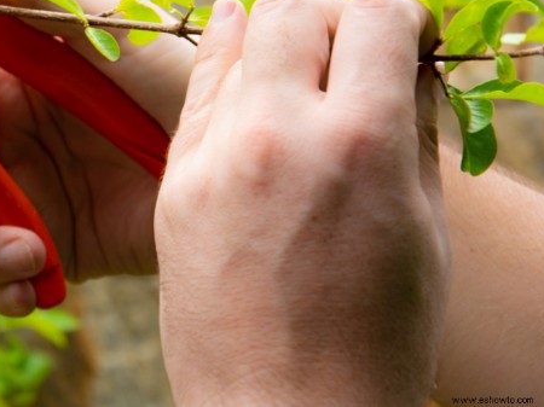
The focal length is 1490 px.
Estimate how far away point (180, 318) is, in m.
0.449
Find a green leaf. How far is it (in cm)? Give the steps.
Position in the image: (484, 10)
Edge pixels: (445, 30), (528, 1)
Apparent span = sqrt((528 - 445)^2 + (30 - 1)^2) = 88 px
Physical span ≈ 2.7 cm
Depth = focal length * physical span / apparent span = 1490 * 2.7 / 88 = 45.7 cm
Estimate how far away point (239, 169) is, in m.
0.434
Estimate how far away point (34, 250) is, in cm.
58.1
